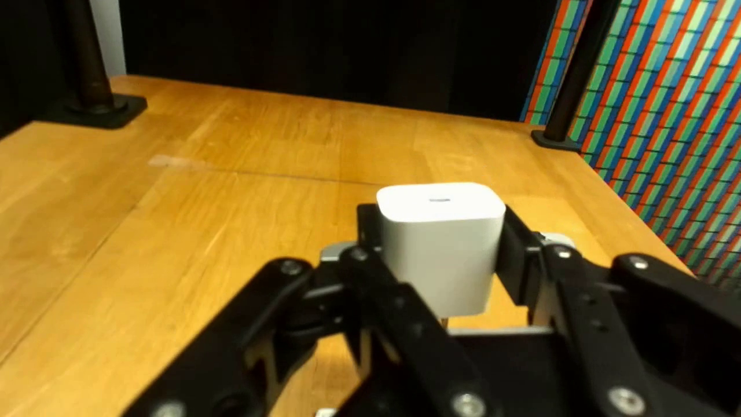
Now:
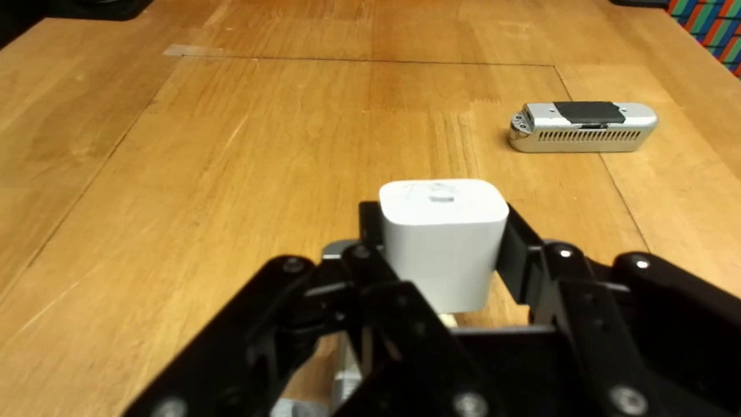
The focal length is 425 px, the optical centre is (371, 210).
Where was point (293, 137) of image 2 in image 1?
[267, 247]
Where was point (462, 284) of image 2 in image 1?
moved
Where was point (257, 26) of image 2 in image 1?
[237, 143]
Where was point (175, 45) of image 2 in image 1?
[160, 155]
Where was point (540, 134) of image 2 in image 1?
hidden
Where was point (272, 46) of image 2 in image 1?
[251, 162]
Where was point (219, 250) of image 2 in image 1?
hidden
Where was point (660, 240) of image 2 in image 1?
hidden
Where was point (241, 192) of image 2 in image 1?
[217, 298]
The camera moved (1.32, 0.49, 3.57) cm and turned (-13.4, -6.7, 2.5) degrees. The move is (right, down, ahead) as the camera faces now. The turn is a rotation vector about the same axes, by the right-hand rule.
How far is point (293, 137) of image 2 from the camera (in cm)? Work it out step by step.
Match in image 1: (267, 247)
Lens distortion: small
With the camera's turn undone = (267, 247) rotated by (13.4, 6.7, -2.5) degrees = (318, 151)
Shift in x = 318 - 293 = 25 px
Pixels from centre = 318 - 371 = -53 px
Depth = (focal length * move right - pixels from centre * move ahead) / shift = (425 * 1.32 - (-53) * 3.57) / 25 = (561 - (-189.21)) / 25 = 750.21 / 25 = 30.0 cm
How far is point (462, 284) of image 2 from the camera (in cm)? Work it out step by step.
Match in image 1: it moved, so can't triangulate
Estimated depth: about 15.4 cm
